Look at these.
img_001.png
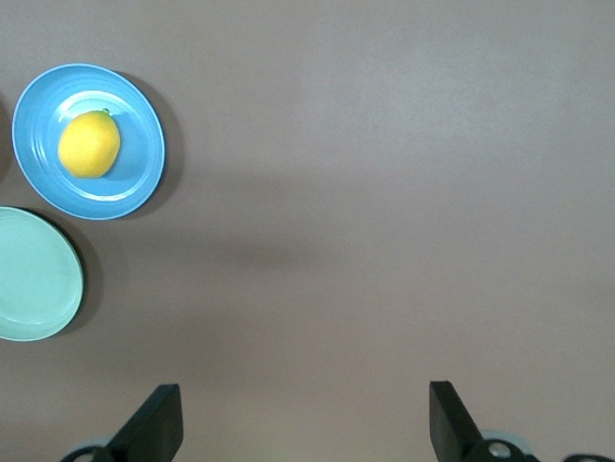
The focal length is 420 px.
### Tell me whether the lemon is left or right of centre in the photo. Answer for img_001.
left

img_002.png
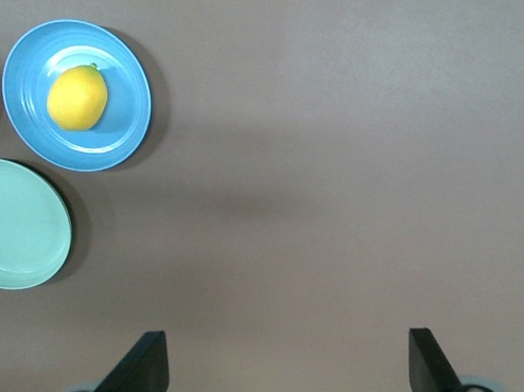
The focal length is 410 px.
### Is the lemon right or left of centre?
left

